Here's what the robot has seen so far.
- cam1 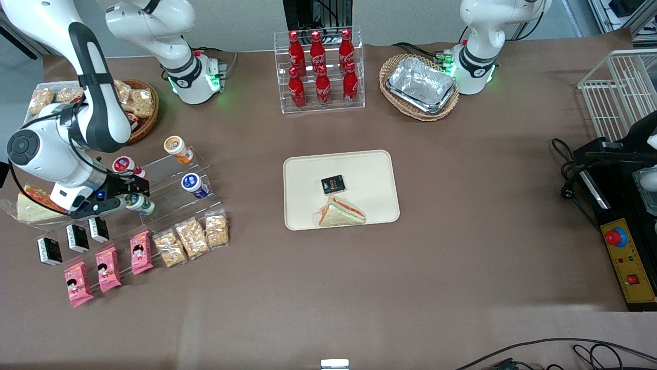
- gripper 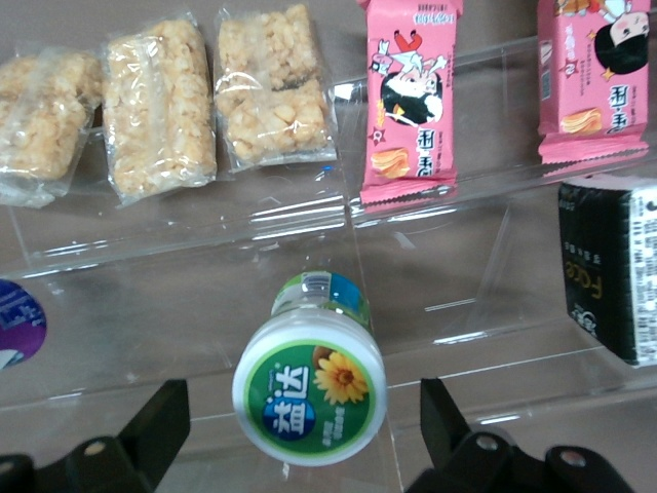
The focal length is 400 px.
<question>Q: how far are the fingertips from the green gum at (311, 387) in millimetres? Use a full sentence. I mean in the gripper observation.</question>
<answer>The separation between the fingertips and the green gum at (311, 387) measures 21 mm.</answer>
